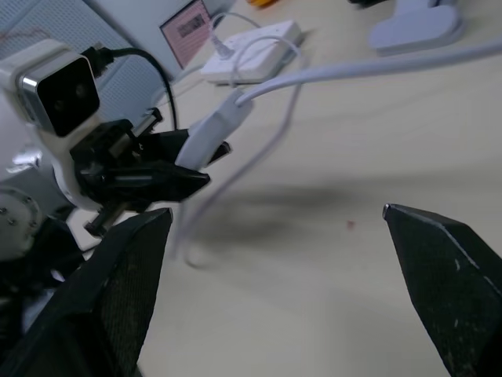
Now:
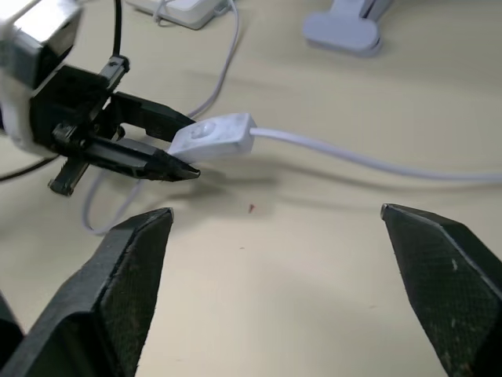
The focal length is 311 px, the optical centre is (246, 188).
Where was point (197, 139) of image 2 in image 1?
moved
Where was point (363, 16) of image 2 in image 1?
[434, 5]
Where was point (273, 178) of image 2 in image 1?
[369, 189]
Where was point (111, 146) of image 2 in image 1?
moved
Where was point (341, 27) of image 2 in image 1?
[411, 25]
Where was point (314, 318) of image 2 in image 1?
hidden
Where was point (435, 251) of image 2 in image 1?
on the gripper
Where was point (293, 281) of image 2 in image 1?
hidden
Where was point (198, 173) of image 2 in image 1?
moved
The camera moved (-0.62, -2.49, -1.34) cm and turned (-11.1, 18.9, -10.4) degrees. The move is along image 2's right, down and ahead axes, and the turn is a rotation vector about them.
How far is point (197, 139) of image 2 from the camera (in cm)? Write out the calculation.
In image 1: it moved, so can't triangulate
Depth by eye ≈ 19.5 cm
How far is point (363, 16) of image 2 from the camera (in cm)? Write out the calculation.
In image 1: (434, 5)
Lens distortion: small
Without the rotation = (434, 5) rotated by (11.1, -18.9, 10.4) degrees = (360, -21)
Parallax in y = -21 - 16 = -37 px
Pixels from centre = -21 - 188 = -209 px
Depth = (focal length · move down - pixels from centre · move ahead) / parallax = (311 · (-2.49) - (-209) · (-1.34)) / (-37) = (-774.39 - 280.06) / (-37) = -1054.45 / (-37) = 28.5 cm
